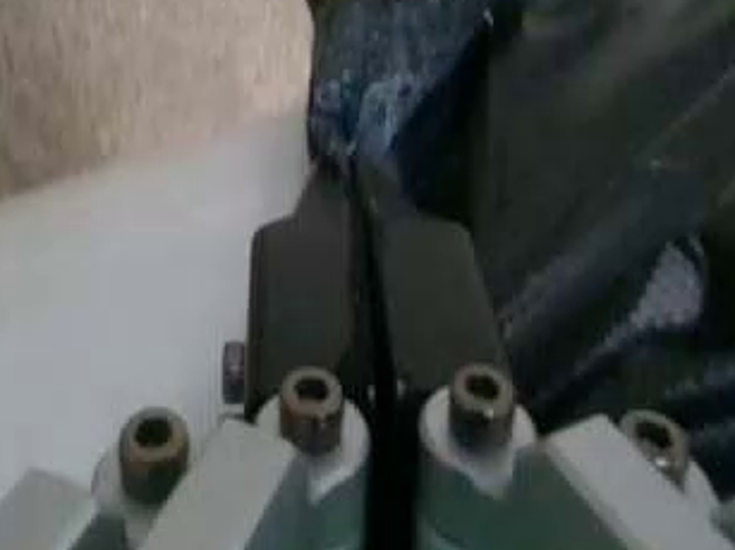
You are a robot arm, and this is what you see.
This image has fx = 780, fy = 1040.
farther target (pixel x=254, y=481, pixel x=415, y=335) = Pixel x=415, y=335
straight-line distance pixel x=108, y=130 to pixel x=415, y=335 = 25.8 centimeters
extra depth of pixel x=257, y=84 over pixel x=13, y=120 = 22.1 centimeters
